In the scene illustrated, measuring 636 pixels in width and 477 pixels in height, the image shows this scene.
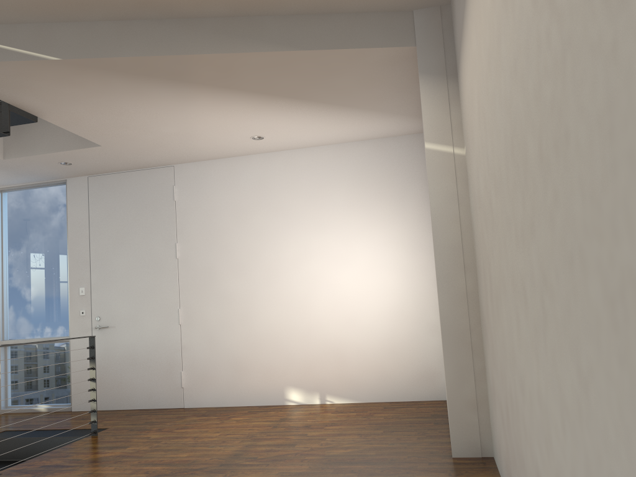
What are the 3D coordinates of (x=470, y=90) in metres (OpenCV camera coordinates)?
(0.64, -0.68, 2.31)

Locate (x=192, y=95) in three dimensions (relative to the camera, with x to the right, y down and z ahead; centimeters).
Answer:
(-80, -100, 351)

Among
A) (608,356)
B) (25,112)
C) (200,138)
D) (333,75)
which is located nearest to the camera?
(608,356)

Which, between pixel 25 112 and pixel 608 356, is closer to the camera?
pixel 608 356

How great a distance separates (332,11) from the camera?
3.00 meters

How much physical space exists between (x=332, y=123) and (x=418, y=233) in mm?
1150

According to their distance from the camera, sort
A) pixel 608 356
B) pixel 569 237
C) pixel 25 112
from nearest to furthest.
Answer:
pixel 608 356 → pixel 569 237 → pixel 25 112

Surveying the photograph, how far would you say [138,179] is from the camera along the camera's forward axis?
5135mm

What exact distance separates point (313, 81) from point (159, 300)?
102 inches

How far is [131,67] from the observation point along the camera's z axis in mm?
3057

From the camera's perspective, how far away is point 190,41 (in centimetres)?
296

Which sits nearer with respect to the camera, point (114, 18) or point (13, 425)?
point (114, 18)

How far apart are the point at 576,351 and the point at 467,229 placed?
205 cm

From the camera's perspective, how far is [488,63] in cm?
166

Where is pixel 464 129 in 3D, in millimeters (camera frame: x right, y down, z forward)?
(746, -627, 2796)

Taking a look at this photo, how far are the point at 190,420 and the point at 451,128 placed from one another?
2.91 m

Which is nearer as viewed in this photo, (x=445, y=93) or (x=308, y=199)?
(x=445, y=93)

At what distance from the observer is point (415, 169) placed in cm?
460

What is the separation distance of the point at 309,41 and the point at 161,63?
32.4 inches

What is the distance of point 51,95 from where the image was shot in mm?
3357

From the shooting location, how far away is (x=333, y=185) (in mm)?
4740

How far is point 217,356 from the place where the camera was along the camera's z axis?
15.9 feet

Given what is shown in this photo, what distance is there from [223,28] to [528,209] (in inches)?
90.9
